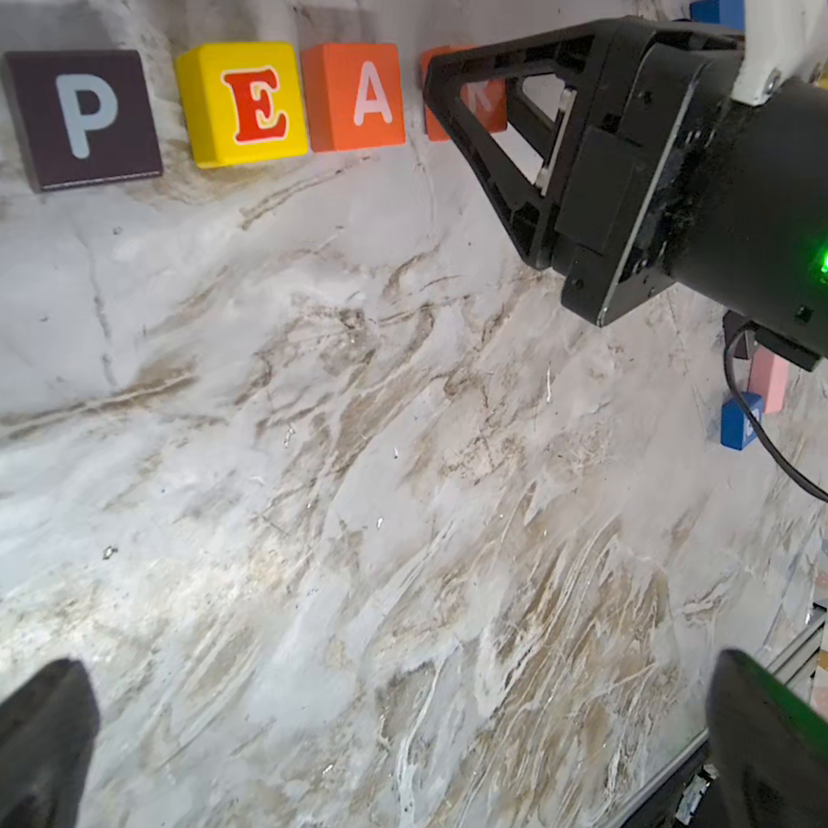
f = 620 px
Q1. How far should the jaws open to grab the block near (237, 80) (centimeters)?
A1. 3.2 centimeters

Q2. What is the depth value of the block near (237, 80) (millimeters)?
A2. 165 millimeters

